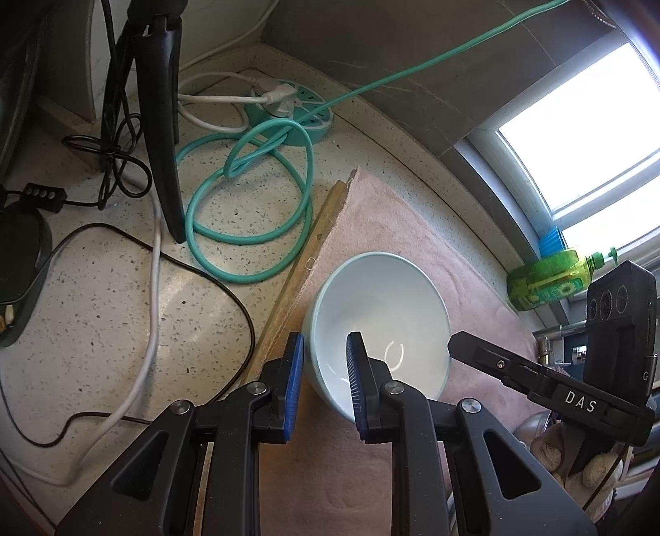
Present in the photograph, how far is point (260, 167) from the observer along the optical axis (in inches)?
9.67

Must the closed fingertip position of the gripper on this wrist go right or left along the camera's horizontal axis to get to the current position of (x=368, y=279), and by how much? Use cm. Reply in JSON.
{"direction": "right", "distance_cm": 2.8}

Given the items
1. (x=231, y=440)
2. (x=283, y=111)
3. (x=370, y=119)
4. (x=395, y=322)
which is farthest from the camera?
(x=370, y=119)

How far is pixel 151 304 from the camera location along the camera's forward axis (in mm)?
155

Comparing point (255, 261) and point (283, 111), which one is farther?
point (283, 111)

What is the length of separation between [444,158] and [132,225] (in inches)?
17.06

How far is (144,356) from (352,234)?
19.8 centimetres

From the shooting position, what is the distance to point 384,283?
0.17m

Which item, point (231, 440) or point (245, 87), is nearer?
point (231, 440)

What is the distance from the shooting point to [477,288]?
0.32 m

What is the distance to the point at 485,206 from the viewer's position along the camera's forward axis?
39.3 centimetres

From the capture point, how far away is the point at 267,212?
0.23 meters

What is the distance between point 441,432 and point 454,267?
0.915ft

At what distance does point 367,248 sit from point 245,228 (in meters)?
0.11

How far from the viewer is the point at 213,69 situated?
0.725 feet

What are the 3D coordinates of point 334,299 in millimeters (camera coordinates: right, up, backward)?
(5, -15, -147)

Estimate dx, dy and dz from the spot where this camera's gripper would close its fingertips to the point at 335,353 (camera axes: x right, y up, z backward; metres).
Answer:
(0.007, -0.013, -0.016)

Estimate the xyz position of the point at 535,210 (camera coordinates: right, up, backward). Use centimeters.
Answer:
(50.7, 15.4, -44.1)

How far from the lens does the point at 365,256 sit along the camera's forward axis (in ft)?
0.49

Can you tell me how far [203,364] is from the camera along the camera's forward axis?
166 millimetres

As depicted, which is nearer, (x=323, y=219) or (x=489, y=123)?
(x=323, y=219)

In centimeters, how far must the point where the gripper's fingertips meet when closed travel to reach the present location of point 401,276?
7.1

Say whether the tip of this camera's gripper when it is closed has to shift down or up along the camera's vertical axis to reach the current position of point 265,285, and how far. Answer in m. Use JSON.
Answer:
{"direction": "up", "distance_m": 0.025}

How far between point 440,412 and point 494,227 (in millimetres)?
467

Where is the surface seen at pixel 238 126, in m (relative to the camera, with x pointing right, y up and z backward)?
(-0.102, 0.173, -0.249)

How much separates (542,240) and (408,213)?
18.83 inches

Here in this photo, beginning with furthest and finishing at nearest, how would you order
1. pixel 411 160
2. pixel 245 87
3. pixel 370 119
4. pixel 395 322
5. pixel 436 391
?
pixel 411 160
pixel 370 119
pixel 245 87
pixel 395 322
pixel 436 391
